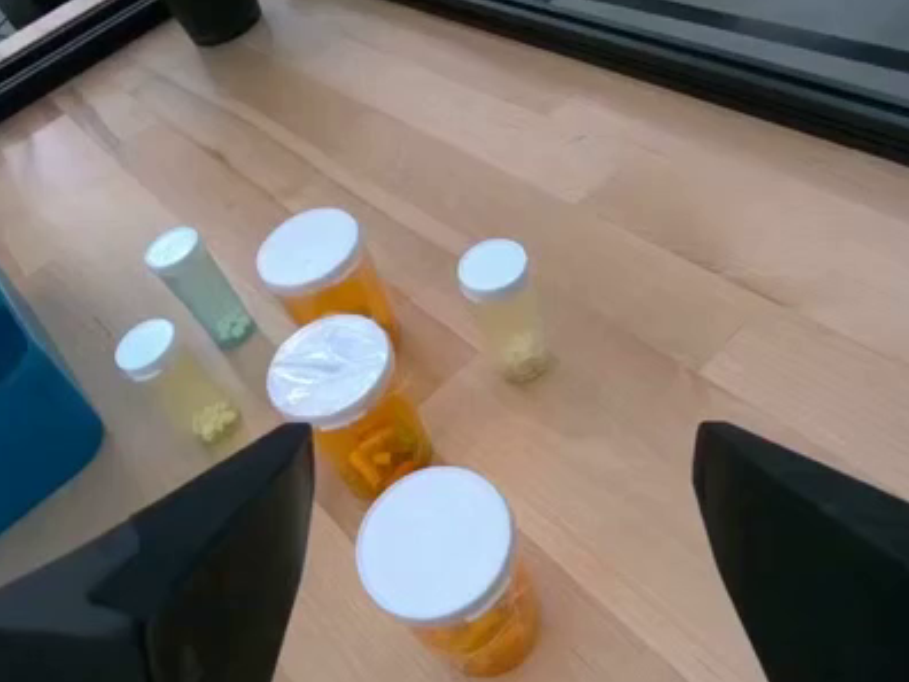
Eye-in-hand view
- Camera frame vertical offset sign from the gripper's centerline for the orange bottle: down
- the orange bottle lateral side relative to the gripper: left
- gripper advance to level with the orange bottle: 3.1 inches
